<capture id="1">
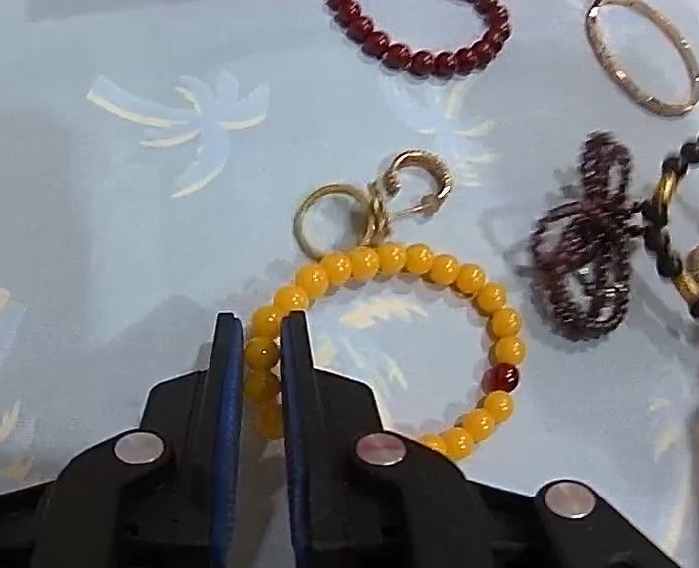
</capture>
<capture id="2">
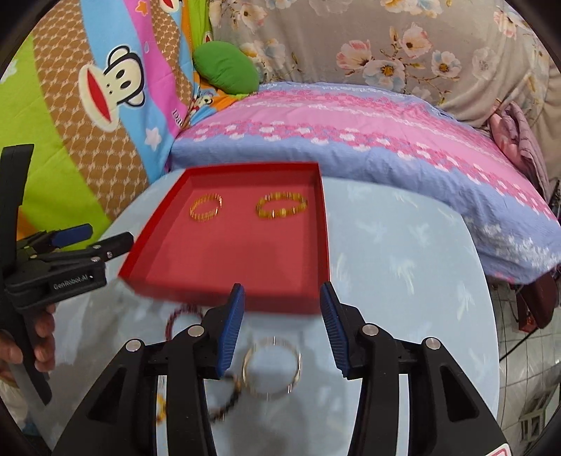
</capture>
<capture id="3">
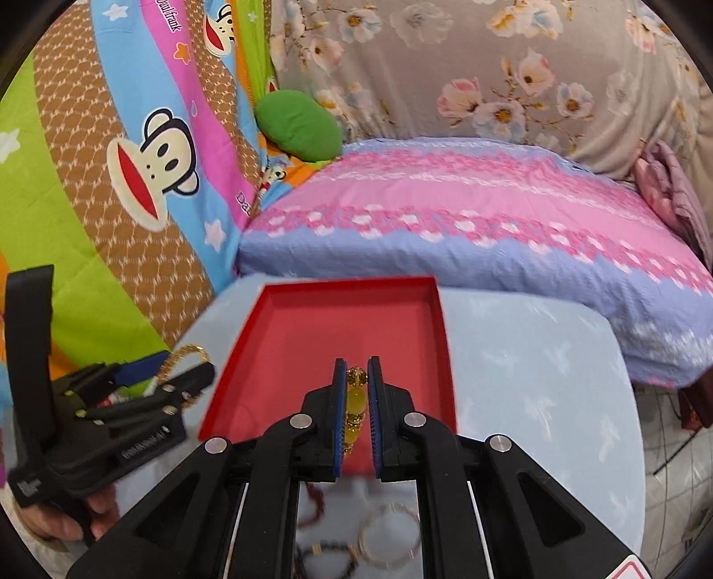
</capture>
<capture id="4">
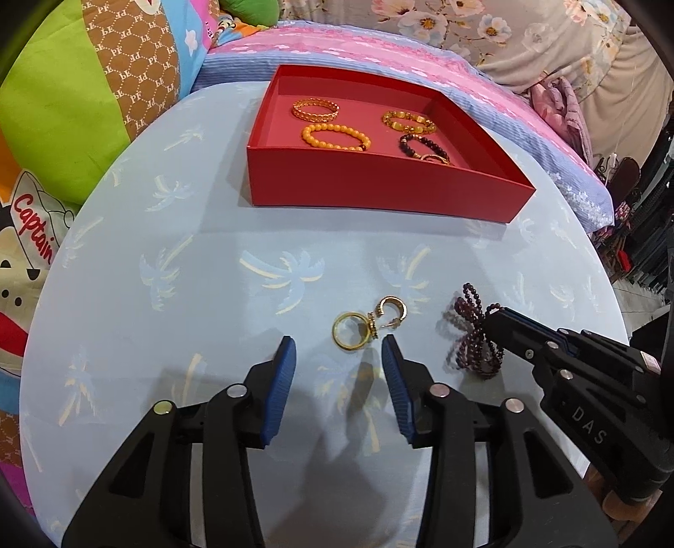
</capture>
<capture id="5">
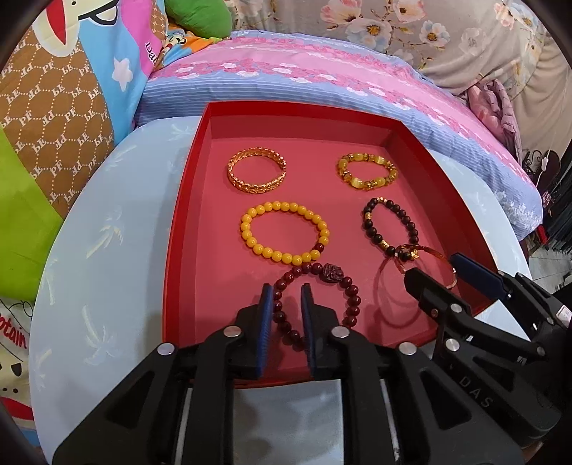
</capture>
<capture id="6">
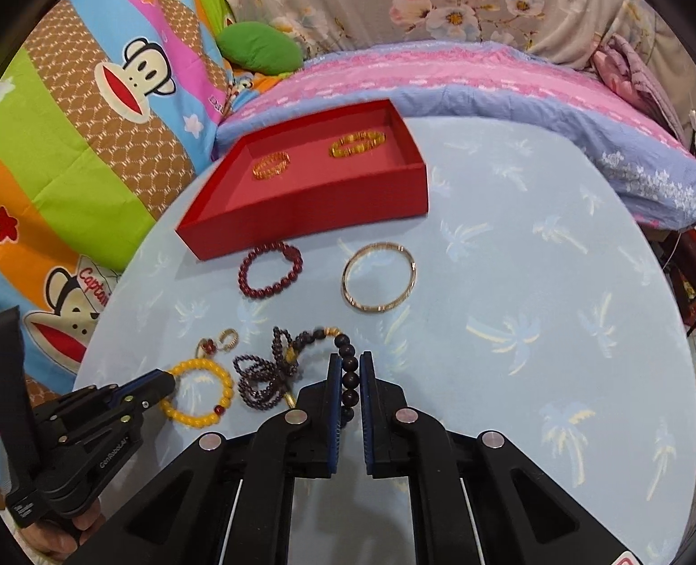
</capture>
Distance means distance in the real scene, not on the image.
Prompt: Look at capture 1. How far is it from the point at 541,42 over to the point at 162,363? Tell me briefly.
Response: About 166 mm, straight-line.

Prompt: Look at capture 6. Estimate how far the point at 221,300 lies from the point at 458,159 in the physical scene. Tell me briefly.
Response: Approximately 293 mm.

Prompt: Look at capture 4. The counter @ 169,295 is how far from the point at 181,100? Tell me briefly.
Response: About 343 mm, straight-line.

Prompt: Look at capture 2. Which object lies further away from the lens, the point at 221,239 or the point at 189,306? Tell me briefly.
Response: It would be the point at 221,239.

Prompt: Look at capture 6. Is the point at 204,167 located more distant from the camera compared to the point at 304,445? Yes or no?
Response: yes

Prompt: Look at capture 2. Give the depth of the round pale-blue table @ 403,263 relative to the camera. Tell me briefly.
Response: Approximately 250 mm.

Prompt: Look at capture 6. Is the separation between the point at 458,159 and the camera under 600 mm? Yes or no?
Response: yes

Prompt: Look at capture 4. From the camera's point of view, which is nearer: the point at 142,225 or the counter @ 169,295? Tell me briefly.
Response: The counter @ 169,295 sits closer.

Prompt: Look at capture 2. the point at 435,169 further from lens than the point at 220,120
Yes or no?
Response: no

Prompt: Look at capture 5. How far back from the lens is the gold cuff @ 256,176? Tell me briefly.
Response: Somewhere near 205 mm.

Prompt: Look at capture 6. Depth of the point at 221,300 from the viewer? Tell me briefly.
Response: Maybe 233 mm.

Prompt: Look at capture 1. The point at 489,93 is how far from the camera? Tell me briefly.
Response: The depth is 185 mm.

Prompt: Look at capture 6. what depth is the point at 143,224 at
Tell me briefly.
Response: Estimated at 372 mm.

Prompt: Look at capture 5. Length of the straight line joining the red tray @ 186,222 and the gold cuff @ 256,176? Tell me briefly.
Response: 93 mm or so.

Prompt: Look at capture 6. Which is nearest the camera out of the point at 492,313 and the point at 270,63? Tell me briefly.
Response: The point at 492,313 is nearer.

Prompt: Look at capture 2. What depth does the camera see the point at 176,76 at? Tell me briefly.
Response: It's roughly 466 mm from the lens.

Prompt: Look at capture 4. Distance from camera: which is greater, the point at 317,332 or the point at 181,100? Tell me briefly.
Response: Looks like the point at 181,100.

